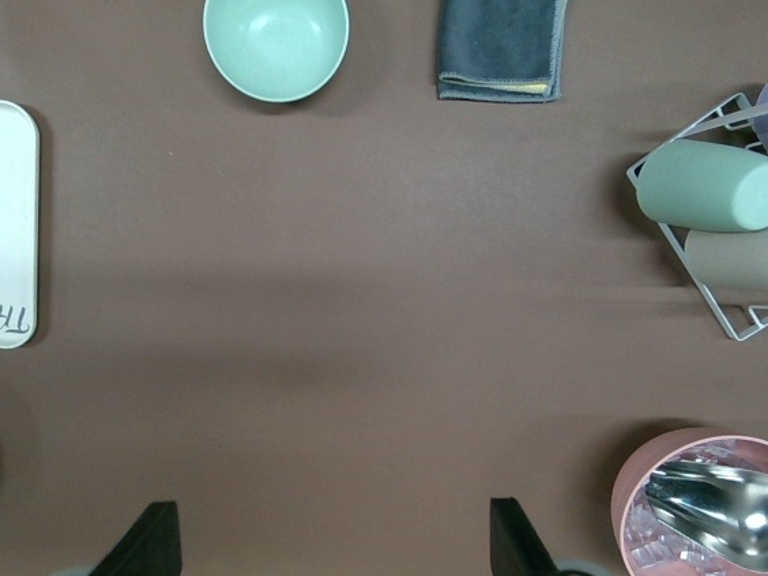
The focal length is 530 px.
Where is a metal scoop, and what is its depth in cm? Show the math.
Position in the image: (744, 514)
Edges: (720, 553), (733, 467)
Span in pixels = √((733 - 720)² + (553 - 467)²) = 87 px
Physical span ≈ 9.0 cm
Depth = focal length · physical span / span in pixels = 530 · 9.0 / 87 = 54.8 cm
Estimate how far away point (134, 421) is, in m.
0.608
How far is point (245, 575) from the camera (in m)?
0.638
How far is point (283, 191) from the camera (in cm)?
55.9
